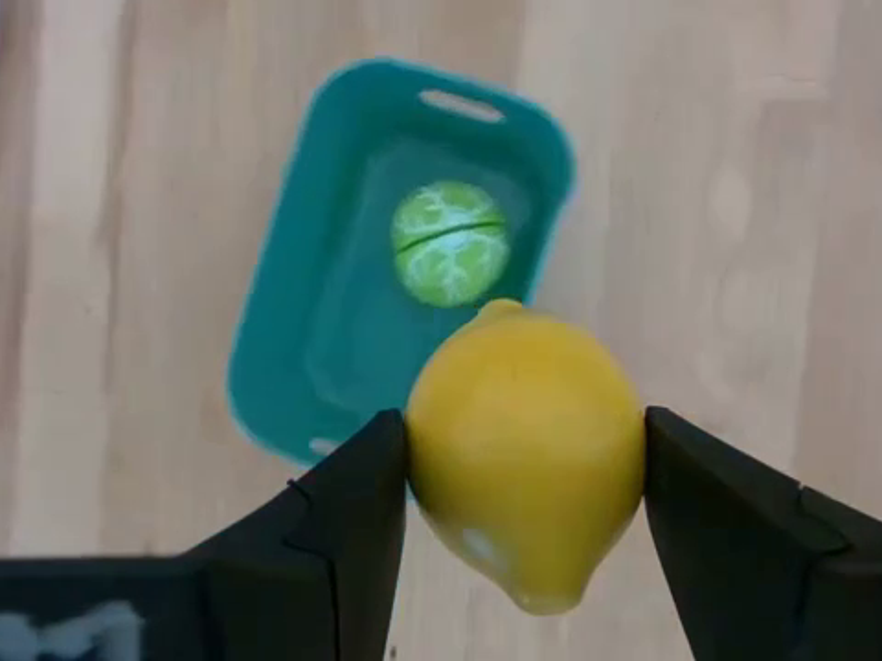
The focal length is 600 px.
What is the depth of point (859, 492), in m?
0.27
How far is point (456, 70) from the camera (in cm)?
27.8
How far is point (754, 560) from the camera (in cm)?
6.7
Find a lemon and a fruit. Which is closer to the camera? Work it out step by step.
Lemon: pixel (522, 450), depth ≈ 9.0 cm
Fruit: pixel (447, 241), depth ≈ 23.4 cm
Compare the depths: 9.0 < 23.4
Closer: lemon
